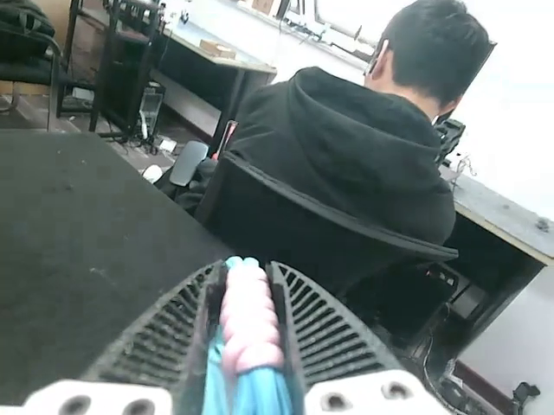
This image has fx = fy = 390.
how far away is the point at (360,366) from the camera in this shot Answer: Its depth is about 8.7 centimeters.
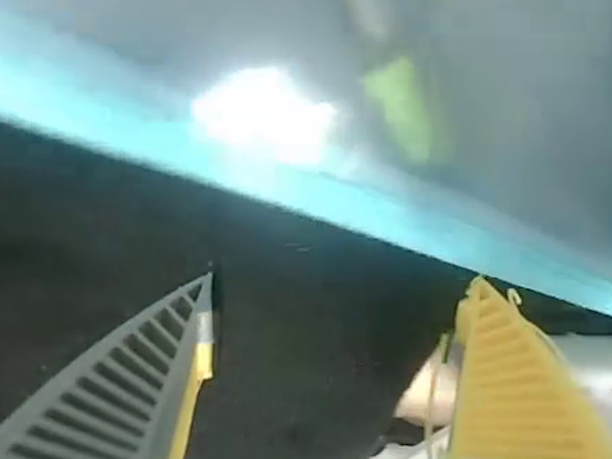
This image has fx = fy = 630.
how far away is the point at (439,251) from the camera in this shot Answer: Its depth is about 16.7 centimeters.
